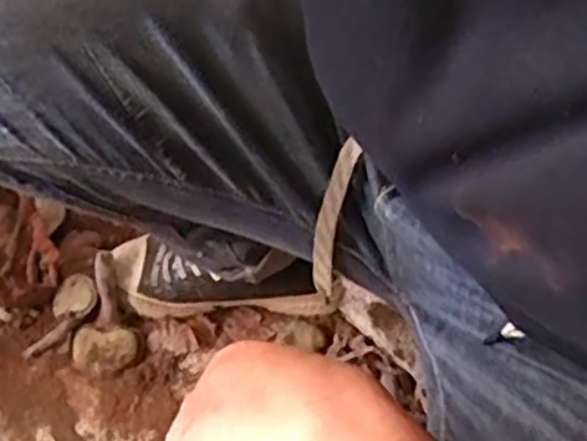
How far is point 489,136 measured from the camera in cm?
24.3

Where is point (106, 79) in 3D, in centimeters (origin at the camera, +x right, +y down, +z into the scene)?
(-10.3, -7.8, 41.2)

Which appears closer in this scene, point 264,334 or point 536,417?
point 536,417

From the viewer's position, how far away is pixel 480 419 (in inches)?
13.05

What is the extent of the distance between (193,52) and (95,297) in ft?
1.145

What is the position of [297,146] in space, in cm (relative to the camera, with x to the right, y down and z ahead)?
(0.3, -4.3, 43.0)

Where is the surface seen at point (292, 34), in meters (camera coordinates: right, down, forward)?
(0.000, -0.110, 0.444)

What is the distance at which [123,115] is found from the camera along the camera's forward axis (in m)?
0.417

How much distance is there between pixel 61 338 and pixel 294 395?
1.725ft

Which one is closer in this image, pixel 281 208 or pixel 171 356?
pixel 281 208

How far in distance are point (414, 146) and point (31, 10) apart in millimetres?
241

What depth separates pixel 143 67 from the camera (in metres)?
0.415

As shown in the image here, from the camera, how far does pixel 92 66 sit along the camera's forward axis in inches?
16.08

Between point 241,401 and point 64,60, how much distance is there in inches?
9.65

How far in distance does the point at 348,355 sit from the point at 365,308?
0.062m

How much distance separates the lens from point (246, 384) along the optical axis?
242 millimetres

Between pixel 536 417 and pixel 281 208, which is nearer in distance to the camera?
pixel 536 417

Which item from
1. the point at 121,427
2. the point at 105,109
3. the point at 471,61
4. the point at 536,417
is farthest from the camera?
the point at 121,427

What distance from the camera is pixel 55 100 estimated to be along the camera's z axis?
408 millimetres

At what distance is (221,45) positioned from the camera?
1.390 feet

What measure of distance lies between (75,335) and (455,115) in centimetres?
53.8

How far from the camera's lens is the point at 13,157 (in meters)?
0.419

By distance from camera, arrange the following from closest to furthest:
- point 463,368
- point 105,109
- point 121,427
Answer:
point 463,368
point 105,109
point 121,427
